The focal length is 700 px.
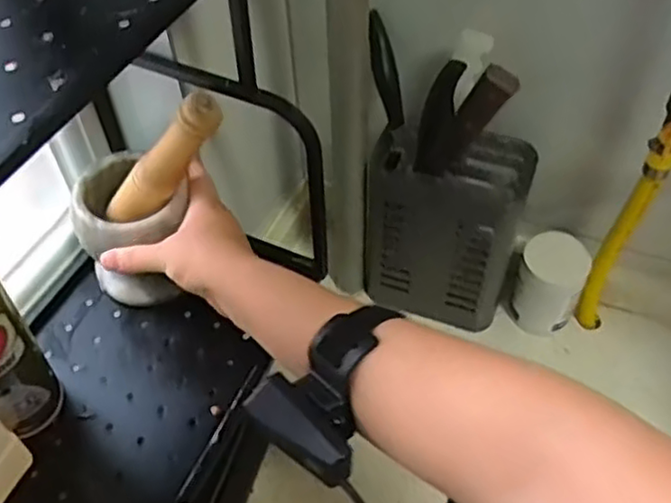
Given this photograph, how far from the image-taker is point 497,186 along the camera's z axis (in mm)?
650

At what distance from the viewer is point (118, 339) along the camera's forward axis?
0.618 m

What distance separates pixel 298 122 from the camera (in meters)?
0.523

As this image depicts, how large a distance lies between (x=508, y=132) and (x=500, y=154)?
0.135 ft

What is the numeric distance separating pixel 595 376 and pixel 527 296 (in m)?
0.113

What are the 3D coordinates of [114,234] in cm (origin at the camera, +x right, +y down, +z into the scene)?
(-17.8, -1.3, 55.6)

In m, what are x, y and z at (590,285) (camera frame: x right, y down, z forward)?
(0.267, 0.035, 0.730)

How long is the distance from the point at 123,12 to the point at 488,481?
32.7 centimetres

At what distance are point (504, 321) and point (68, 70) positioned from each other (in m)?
0.564

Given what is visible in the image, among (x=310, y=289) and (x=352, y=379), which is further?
(x=310, y=289)

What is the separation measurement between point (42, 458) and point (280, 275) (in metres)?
0.256

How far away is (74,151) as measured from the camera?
0.620m

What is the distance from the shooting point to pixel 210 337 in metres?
0.612

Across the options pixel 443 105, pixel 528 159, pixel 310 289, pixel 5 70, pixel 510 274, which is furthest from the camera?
pixel 510 274

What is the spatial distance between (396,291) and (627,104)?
0.310 m

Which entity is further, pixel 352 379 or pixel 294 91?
pixel 294 91

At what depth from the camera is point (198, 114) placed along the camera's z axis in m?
0.506

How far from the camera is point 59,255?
64.2 cm

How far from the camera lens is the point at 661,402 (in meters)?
0.734

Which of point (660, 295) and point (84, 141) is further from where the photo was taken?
point (660, 295)

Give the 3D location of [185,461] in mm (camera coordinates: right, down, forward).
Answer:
(-119, 166, 548)

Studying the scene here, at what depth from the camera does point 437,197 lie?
646 mm

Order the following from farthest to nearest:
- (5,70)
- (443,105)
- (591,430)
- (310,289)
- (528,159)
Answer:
(528,159) > (443,105) > (310,289) > (5,70) > (591,430)
